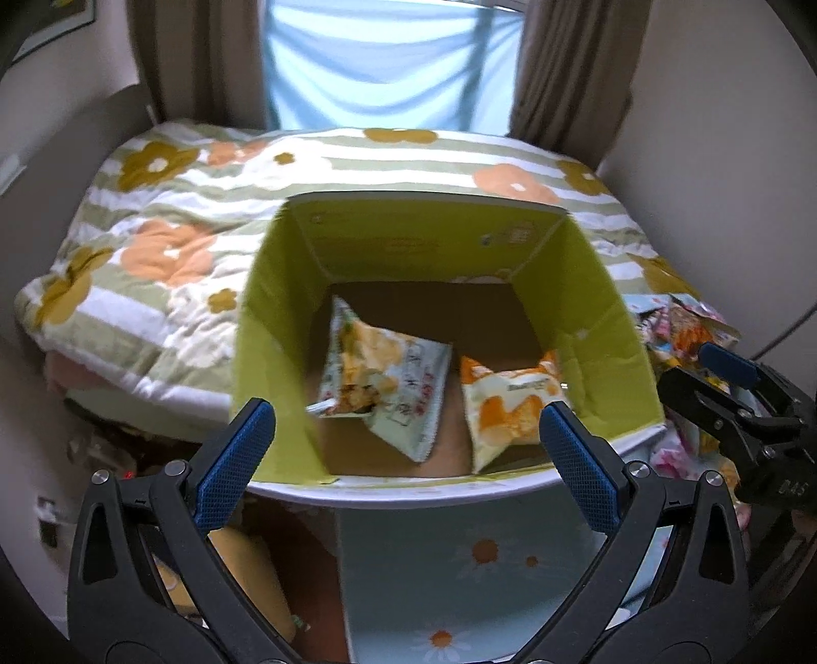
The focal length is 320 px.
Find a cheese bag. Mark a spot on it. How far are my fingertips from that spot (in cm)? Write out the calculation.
Where the fingertips would meet: pixel (408, 397), depth: about 13.1 cm
Cheese bag: pixel (381, 377), depth: about 21.9 cm
Forward = object depth - fingertip depth = 21.9 - 13.1 = 8.8 cm
Right of the fingertips: about -1.9 cm
Down from the fingertips: about 0.9 cm
Total distance = sqrt(forward^2 + right^2 + down^2) = sqrt(8.8^2 + (-1.9)^2 + 0.9^2) = 9.0 cm
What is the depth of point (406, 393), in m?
0.228
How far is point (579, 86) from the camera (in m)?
0.883
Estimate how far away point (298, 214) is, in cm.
25.1
